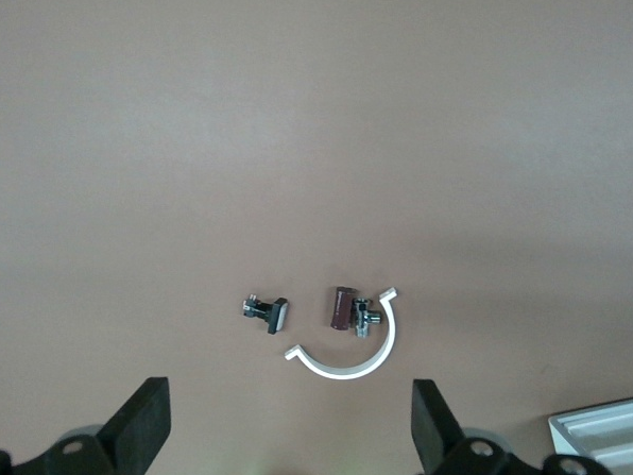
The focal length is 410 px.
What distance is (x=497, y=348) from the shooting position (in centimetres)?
63.1

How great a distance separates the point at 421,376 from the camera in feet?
2.117

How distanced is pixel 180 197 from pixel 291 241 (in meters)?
0.183

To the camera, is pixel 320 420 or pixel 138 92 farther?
pixel 320 420

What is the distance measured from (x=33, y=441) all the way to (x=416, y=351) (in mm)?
679

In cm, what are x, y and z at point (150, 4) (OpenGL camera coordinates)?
(-23.7, 33.2, -59.0)

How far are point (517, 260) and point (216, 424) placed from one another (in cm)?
54.9

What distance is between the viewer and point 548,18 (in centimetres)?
56.0

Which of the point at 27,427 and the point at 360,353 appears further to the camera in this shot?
the point at 27,427

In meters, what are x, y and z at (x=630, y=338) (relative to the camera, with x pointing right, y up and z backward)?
(0.477, -0.153, -0.616)

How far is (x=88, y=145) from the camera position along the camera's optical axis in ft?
2.050

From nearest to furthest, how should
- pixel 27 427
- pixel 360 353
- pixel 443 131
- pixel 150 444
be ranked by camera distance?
1. pixel 150 444
2. pixel 443 131
3. pixel 360 353
4. pixel 27 427

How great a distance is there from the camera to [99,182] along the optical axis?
2.074ft

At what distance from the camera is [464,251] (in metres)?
0.613

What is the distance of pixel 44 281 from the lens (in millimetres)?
661

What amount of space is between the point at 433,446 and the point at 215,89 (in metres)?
0.584

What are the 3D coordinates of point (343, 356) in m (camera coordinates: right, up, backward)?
(0.043, -0.189, -0.649)

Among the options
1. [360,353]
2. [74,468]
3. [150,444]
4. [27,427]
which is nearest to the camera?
[74,468]

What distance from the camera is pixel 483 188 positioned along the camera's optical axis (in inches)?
23.55

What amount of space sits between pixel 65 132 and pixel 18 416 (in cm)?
49.4

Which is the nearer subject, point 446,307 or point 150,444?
point 150,444

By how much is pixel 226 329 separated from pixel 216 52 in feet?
1.369

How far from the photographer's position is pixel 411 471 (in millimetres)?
671
